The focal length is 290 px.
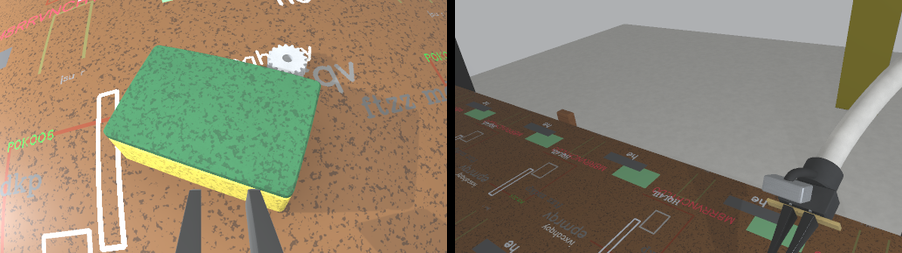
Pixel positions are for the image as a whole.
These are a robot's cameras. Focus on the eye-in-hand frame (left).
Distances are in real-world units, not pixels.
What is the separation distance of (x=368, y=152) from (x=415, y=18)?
16.3 cm

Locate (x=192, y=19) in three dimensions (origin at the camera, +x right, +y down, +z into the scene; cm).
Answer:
(-2.5, -9.1, 23.5)

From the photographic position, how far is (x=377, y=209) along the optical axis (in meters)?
0.15

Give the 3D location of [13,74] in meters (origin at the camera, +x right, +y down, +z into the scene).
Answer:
(-0.202, -0.055, 0.230)

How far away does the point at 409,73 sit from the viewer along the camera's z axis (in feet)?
0.63

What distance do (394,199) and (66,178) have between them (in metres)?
0.21

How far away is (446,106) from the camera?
0.18 metres

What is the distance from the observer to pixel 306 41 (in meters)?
0.21

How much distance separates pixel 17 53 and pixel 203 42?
0.657 ft

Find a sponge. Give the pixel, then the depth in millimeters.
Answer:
[217,122], 142 millimeters

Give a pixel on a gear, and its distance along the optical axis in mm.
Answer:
(288,56), 193 mm

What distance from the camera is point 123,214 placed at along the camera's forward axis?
15.8 centimetres

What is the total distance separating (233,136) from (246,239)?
56mm

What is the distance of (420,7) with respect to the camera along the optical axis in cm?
23.3

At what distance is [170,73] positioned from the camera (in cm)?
16.1

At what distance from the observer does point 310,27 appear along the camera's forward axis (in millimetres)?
221
